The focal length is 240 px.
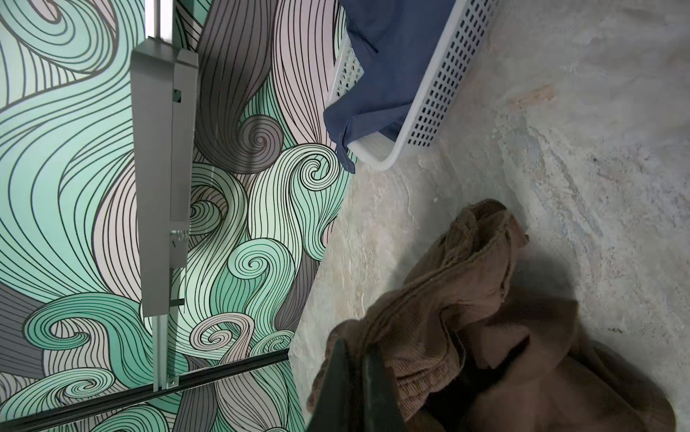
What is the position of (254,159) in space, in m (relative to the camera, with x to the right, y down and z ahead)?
(-0.213, -0.107, 0.516)

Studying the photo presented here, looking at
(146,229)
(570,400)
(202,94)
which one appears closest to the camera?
(570,400)

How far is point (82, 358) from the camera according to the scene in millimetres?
578

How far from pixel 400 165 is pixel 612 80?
0.286 metres

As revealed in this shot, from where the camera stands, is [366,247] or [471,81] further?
[366,247]

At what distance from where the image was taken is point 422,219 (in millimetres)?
417

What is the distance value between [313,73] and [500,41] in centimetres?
31.7

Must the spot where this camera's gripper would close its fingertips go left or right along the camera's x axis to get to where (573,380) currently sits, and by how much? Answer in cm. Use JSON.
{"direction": "right", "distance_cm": 19.6}

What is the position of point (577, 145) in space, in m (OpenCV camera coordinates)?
(0.232, -0.066, 0.253)

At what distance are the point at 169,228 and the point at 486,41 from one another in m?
0.511

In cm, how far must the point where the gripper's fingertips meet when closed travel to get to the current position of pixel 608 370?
28.0

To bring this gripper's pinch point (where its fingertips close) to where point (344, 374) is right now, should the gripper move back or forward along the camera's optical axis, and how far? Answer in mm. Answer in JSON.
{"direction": "back", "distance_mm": 21}

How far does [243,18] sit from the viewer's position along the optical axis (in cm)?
38.3

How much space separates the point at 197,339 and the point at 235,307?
0.464 ft

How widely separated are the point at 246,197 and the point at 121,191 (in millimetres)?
210

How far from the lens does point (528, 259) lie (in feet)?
0.931

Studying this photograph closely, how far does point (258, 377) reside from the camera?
87.0cm

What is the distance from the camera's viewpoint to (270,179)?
1.827ft

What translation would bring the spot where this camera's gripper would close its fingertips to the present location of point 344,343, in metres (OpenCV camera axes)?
(-0.002, -0.006, -0.007)

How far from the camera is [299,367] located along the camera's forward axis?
82.3 cm

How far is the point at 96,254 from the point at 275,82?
1.531 ft

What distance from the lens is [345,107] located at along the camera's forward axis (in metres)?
0.458

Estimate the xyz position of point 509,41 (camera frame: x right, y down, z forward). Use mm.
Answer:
(200, -207, 313)

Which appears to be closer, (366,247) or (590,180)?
(590,180)

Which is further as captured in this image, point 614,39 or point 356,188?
point 356,188

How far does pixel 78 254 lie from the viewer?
0.456m

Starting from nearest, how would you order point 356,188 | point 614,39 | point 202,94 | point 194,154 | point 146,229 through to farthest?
point 614,39
point 146,229
point 202,94
point 194,154
point 356,188
